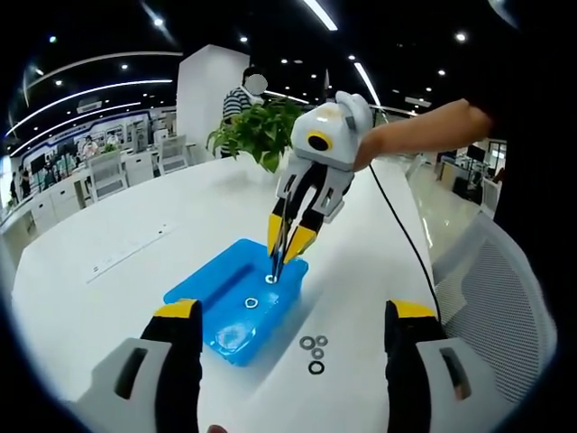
### what is distance of the surface at [247, 225] to the camera
Reply in plain English.
The surface at [247, 225] sits 0.44 m from the camera.

### The surface at [352, 345] — depth? Reply in plain English.
Looking through the camera, the surface at [352, 345] is about 0.19 m away.

### Depth estimate for the surface at [180, 142], please. Reply in plain English.
From the viewpoint of this photo, the surface at [180, 142] is 2.28 m away.

